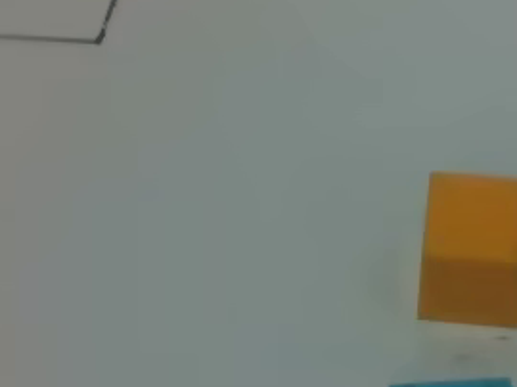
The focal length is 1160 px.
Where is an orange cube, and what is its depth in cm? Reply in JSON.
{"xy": [479, 253], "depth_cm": 40.3}
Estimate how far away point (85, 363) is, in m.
0.416
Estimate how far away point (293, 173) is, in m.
0.477
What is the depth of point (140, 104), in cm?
49.9
